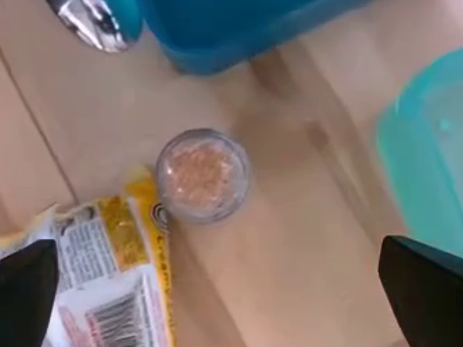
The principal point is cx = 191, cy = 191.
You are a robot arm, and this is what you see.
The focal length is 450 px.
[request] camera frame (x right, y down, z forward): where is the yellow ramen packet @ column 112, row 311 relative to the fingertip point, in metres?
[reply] (-0.042, 0.033, 0.077)
